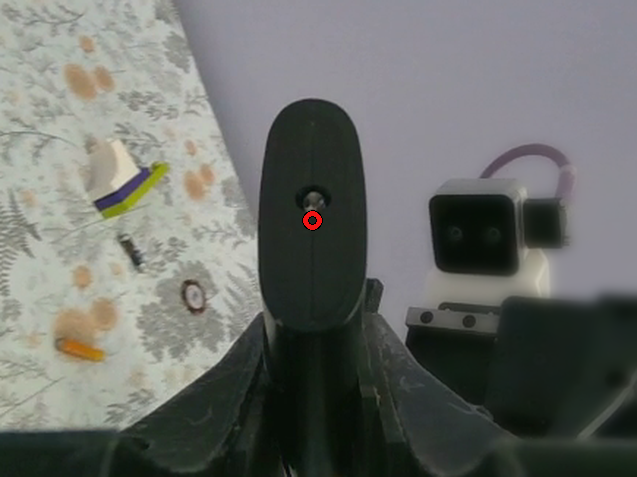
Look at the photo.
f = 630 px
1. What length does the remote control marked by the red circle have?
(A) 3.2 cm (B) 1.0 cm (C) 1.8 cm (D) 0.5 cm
A
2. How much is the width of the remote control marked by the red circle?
1.4 cm
